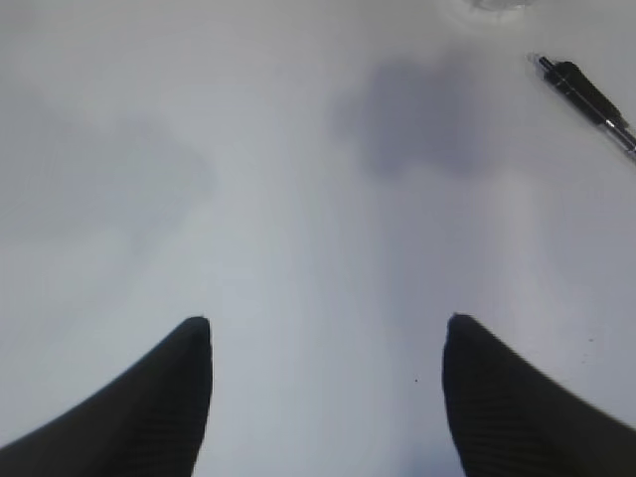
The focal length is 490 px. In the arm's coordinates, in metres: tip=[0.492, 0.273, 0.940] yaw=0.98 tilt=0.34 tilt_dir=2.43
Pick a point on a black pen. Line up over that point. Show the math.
Black pen: at (563, 75)
Where the gripper would land: (310, 267)
Gap right in the image ~ 0.144 m
Gap up in the image ~ 0.112 m
Image right, in the arm's axes = (cos(yaw), sin(yaw)) = (cos(0.98), sin(0.98)) = (0.557, 0.830)
Image up, in the arm's axes = (-sin(yaw), cos(yaw)) = (-0.830, 0.557)
Move = gap right * image right + gap up * image up = 0.144 * (0.557, 0.830) + 0.112 * (-0.830, 0.557) = (-0.013, 0.182) m
New position = tip + move = (0.492, 0.273) + (-0.013, 0.182) = (0.479, 0.455) m
Length of the move = sqrt((-0.013)**2 + 0.182**2) = 0.182 m
Already lined up (within 0.02 m)? 0.182 >= 0.02, so no
